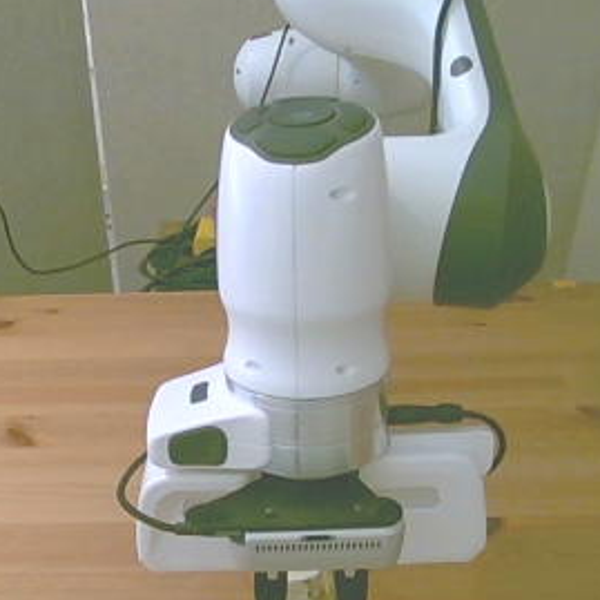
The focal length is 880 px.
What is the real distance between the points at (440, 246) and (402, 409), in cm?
8.9
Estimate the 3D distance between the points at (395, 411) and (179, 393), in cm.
11.9
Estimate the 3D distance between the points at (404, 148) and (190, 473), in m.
0.212
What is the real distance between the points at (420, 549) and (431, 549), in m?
0.006
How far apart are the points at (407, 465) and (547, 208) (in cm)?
15.6
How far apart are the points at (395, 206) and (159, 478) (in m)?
0.193
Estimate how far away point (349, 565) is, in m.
0.509
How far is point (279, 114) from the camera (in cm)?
41.2
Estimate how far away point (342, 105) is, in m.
0.414
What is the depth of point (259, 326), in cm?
42.2
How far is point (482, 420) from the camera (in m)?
0.476
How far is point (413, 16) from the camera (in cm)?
55.9
